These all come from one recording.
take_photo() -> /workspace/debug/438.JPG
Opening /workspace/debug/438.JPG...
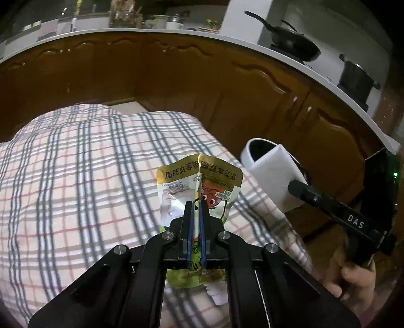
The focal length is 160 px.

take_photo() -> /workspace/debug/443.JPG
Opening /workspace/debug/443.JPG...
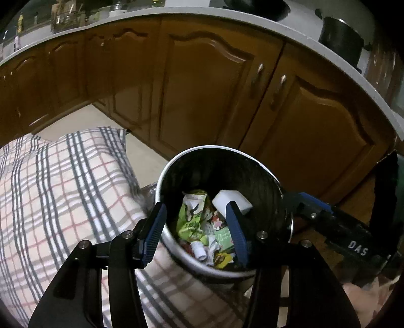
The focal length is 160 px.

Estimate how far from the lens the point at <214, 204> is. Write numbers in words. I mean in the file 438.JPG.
five inches
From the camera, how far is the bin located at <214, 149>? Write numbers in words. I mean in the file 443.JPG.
ten inches
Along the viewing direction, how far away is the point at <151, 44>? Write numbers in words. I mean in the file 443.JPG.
nineteen inches
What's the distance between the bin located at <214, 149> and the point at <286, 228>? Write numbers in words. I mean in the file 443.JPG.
seven inches
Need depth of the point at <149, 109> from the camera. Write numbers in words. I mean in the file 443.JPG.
twenty-eight inches
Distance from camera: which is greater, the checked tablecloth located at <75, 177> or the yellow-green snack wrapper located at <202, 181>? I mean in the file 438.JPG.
the checked tablecloth
